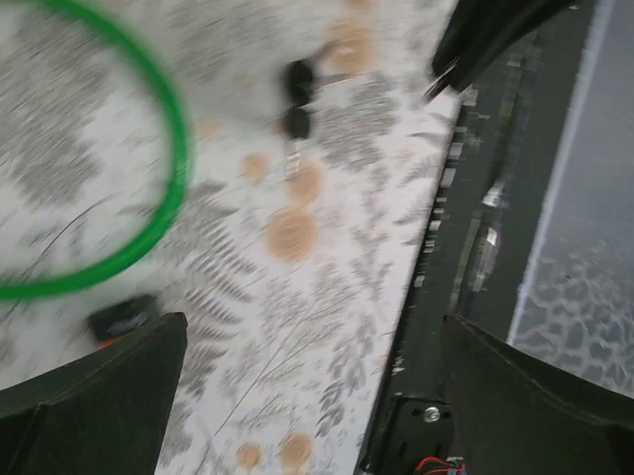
Please estimate how far the key @ (x=296, y=121) lies ahead of the gripper tips along its pointing axis.
21.1 centimeters more.
How far apart sideways are the gripper tips and the key @ (x=296, y=121), and in what direction?
I'd say 1.5 centimeters left.
